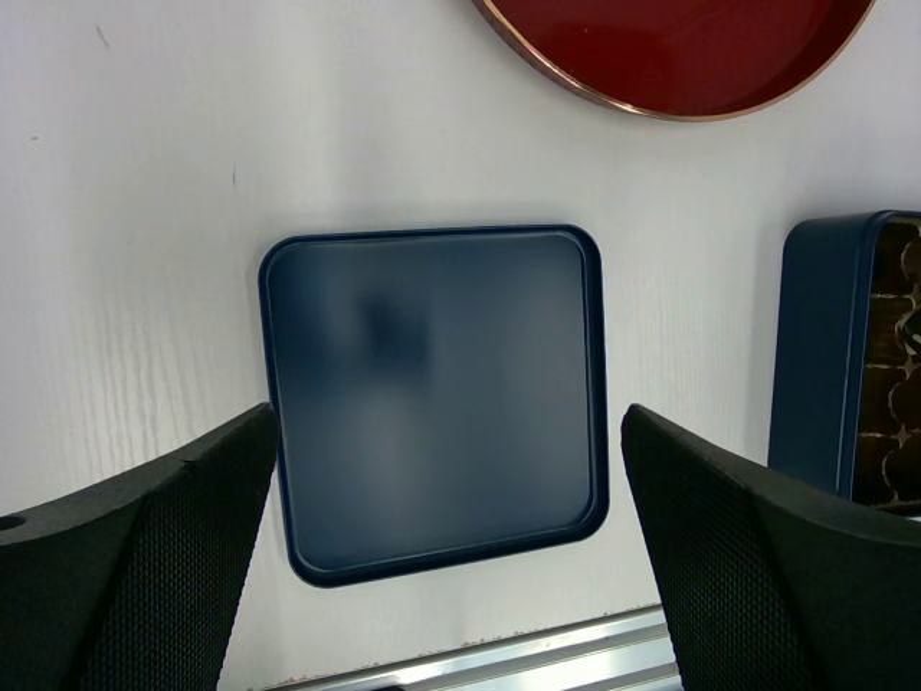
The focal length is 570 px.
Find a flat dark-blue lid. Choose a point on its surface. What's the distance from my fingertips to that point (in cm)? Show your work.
Where the fingertips would meet: at (449, 418), depth: about 14.9 cm
Flat dark-blue lid: at (432, 389), depth: about 31.1 cm
Forward = object depth - fingertip depth = 31.1 - 14.9 = 16.2 cm
Right of the fingertips: about -1.3 cm
Down from the fingertips: about 0.4 cm
Distance = sqrt(forward^2 + right^2 + down^2) = sqrt(16.2^2 + (-1.3)^2 + 0.4^2) = 16.3 cm
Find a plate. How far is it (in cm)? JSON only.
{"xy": [677, 58], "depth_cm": 32.6}
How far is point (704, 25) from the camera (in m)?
0.329
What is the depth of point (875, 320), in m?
0.332
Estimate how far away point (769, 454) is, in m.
0.377
